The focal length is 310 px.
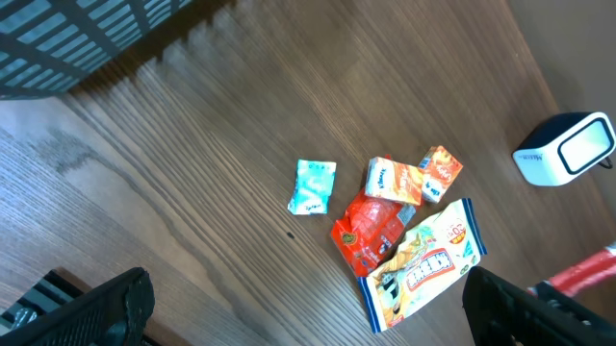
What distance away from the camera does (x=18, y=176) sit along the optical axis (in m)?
0.326

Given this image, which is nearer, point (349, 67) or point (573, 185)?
point (349, 67)

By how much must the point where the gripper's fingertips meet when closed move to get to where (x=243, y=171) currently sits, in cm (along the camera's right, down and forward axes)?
(-8.3, -3.7, 30.6)

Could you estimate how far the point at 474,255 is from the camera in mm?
501

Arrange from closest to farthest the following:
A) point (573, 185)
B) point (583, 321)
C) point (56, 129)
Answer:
point (56, 129)
point (583, 321)
point (573, 185)

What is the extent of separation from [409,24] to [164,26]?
13.10 inches

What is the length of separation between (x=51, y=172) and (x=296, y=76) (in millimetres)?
301

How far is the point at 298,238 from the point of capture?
0.437m

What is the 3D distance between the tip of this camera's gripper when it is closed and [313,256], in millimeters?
362

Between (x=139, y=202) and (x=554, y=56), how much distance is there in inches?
26.98

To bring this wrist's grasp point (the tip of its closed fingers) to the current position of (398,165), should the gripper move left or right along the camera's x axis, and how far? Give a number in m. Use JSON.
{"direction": "right", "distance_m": 0.120}

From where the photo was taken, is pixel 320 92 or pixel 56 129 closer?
pixel 56 129

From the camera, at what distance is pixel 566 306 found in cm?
39.2

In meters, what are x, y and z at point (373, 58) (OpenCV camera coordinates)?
(0.093, -0.165, 0.442)

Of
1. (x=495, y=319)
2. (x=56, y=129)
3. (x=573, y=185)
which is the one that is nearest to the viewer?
(x=495, y=319)

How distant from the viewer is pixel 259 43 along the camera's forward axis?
389mm

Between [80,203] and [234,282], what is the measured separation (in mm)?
204

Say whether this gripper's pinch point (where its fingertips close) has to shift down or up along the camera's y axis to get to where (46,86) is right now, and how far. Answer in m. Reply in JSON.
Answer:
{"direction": "up", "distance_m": 0.112}

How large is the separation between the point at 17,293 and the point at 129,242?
12.0 centimetres

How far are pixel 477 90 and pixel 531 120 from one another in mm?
138

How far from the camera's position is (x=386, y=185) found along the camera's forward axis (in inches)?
15.82

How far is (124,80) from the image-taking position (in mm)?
346

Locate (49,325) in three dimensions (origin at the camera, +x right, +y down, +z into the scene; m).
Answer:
(-0.051, 0.030, 0.061)

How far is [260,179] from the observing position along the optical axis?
409 millimetres

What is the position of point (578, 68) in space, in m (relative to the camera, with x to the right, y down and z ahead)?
(0.453, -0.177, 0.518)

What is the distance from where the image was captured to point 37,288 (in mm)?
330

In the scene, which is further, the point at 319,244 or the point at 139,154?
the point at 319,244
